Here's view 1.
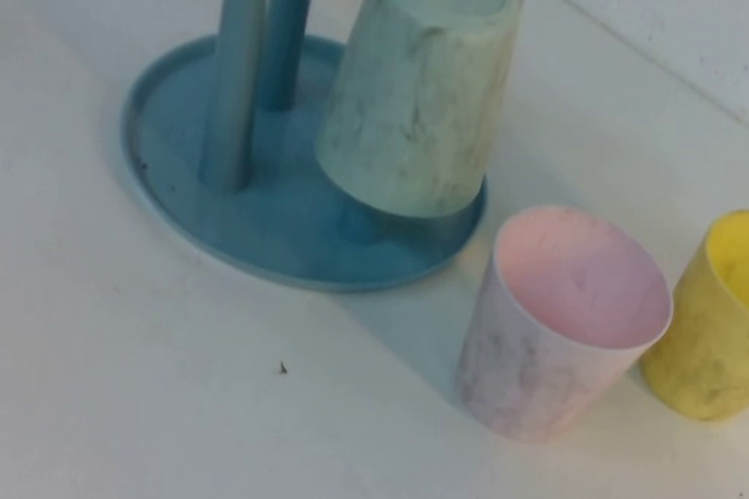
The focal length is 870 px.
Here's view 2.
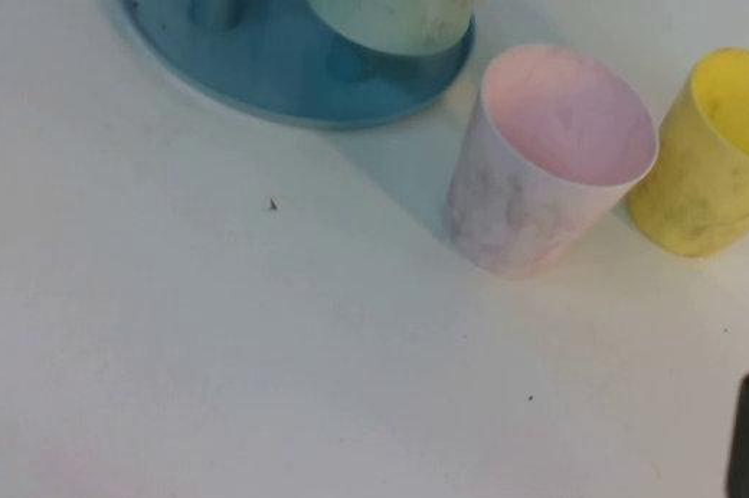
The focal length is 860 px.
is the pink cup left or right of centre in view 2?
right
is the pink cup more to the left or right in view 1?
right
